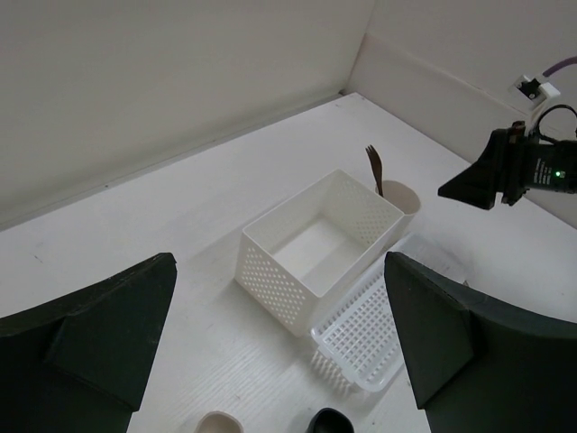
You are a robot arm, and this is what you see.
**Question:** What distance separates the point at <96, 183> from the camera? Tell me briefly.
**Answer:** 547 mm, roughly.

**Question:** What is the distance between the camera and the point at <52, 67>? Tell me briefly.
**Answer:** Roughly 400 mm from the viewpoint.

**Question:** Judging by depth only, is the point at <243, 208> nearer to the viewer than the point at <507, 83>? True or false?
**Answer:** True

